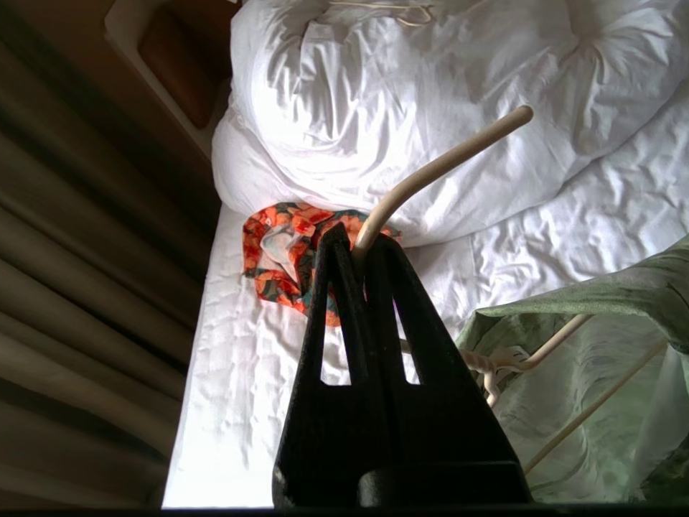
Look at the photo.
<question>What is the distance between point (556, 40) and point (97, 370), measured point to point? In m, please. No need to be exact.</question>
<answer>1.54 meters</answer>
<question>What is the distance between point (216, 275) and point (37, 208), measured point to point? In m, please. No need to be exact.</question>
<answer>0.75 meters</answer>
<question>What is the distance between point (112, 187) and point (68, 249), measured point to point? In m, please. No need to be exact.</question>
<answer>0.33 meters</answer>
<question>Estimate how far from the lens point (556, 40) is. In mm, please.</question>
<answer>842 millimeters</answer>
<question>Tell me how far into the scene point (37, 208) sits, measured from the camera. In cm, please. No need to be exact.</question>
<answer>147 centimeters</answer>
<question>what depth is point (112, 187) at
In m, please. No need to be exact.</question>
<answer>1.73 meters</answer>
